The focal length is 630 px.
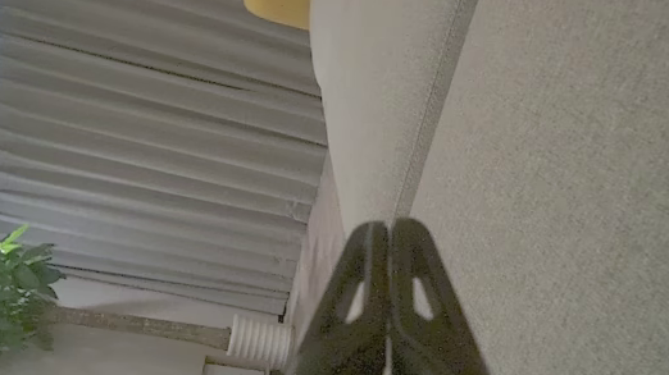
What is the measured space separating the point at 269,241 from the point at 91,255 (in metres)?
1.189

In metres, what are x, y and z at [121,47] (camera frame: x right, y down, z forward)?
(-1.264, -0.833, 3.856)

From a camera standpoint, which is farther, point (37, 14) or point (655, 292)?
point (37, 14)

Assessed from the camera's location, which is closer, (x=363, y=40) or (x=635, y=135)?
(x=635, y=135)

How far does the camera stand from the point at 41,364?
3.537 meters

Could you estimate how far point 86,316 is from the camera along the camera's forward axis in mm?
3758

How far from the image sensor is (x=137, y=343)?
388.3 cm

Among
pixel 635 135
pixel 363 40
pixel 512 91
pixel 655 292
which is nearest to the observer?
pixel 655 292

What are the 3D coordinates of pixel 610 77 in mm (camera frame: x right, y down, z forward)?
(100, -40, 222)

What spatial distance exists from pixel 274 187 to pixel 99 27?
4.682ft

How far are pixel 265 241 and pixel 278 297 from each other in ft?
1.501

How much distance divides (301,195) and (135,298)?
4.315 ft

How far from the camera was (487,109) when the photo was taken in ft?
1.097

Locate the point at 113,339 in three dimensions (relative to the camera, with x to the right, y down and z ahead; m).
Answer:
(-1.312, 0.911, 3.856)

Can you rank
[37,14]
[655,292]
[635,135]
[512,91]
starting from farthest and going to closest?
[37,14], [512,91], [635,135], [655,292]

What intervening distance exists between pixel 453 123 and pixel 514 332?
17.7 centimetres

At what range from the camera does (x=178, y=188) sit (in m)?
4.207

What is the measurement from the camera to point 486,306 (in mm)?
278

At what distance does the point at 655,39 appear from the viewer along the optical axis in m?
0.201

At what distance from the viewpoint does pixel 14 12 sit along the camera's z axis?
147.87 inches

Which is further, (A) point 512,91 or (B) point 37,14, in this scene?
(B) point 37,14

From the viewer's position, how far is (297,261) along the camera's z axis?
171.04 inches

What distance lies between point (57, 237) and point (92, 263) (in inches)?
11.16
